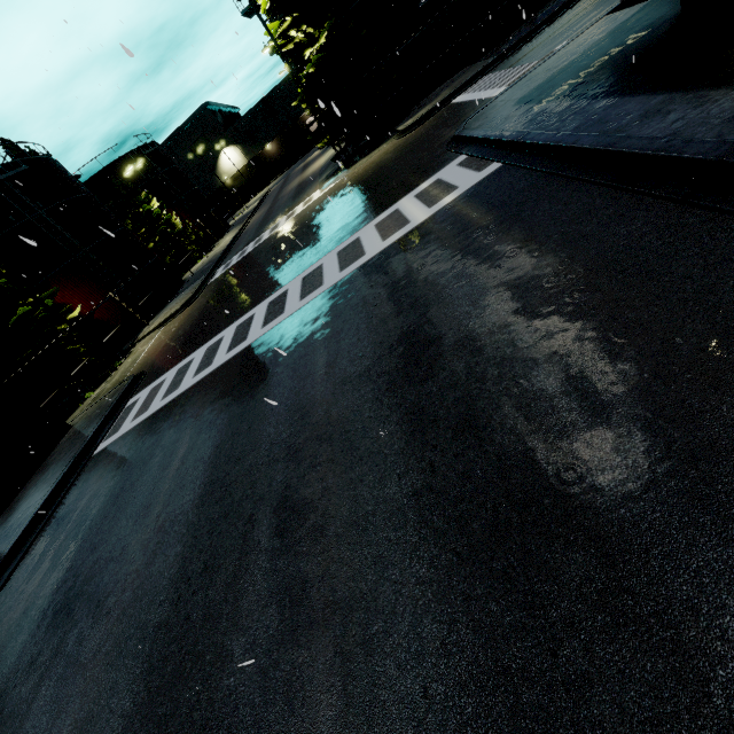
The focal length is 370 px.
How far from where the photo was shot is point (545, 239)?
5422 millimetres

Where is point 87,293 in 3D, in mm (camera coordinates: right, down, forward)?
(-19368, -5130, 25453)

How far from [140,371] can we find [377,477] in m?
16.8

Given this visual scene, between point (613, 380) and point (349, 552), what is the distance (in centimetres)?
299

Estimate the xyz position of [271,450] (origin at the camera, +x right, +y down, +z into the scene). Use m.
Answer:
(-1.52, 1.32, 5.84)

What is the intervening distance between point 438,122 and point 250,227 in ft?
74.8

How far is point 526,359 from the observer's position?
406 cm

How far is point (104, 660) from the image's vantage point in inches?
186

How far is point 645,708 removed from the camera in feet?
6.41

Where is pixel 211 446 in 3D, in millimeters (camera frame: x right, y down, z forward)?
(-3042, 1560, 7184)

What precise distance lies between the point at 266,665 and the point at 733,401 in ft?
14.5

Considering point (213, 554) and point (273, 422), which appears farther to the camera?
point (273, 422)

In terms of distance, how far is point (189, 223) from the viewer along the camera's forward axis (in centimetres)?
4116

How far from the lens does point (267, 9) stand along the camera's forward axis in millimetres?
19484

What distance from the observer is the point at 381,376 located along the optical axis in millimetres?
5457

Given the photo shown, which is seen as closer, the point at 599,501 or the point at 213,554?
the point at 599,501

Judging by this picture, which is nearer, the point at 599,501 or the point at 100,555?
the point at 599,501

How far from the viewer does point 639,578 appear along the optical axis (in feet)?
7.59

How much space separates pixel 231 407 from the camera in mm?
7938

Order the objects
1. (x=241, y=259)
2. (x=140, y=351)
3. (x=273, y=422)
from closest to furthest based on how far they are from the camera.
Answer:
(x=273, y=422)
(x=140, y=351)
(x=241, y=259)

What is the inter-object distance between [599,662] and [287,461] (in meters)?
4.10

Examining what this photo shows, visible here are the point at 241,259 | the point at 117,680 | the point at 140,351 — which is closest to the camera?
the point at 117,680

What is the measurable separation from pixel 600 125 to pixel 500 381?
5.46 m
